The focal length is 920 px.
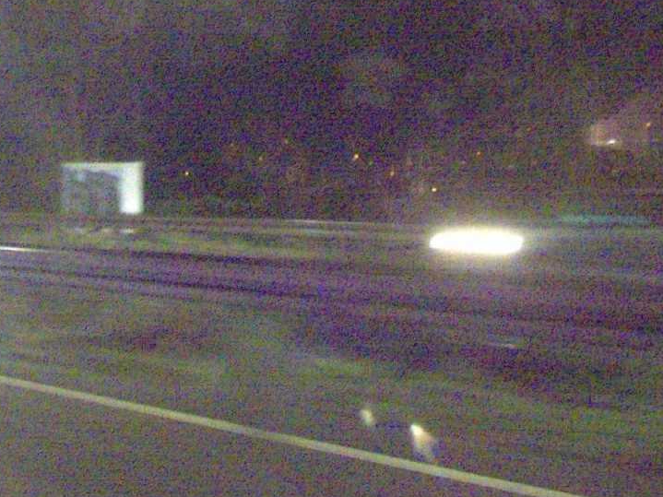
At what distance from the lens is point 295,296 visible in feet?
22.3

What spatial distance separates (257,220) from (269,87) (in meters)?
14.3

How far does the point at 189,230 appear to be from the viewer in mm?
20054

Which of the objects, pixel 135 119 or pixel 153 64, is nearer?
pixel 153 64

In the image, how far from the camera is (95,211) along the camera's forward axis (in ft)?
72.6

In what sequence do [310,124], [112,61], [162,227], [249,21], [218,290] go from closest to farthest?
[218,290] → [162,227] → [112,61] → [249,21] → [310,124]

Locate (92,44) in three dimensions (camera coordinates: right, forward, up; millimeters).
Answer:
(-7130, 26938, 5981)

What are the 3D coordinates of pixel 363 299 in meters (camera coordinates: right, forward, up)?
(0.19, 6.52, -0.33)

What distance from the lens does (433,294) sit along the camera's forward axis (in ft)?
20.6

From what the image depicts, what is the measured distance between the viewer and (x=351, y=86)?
42900mm

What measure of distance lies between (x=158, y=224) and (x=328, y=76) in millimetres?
16863

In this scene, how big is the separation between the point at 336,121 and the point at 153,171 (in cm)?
1250

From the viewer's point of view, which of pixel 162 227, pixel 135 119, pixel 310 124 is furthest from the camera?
pixel 310 124

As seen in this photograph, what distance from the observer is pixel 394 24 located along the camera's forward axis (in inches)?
1374

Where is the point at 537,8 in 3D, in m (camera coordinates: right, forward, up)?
(4.64, 22.80, 5.46)

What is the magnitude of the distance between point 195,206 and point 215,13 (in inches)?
460

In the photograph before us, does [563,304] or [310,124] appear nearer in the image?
[563,304]

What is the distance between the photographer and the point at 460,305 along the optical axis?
6.31m

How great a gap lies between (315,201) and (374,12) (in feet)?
44.9

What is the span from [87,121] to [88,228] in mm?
6482

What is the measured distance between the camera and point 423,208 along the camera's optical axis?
74.4 ft

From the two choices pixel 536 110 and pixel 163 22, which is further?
pixel 163 22

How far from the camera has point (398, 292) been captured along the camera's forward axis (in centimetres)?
643
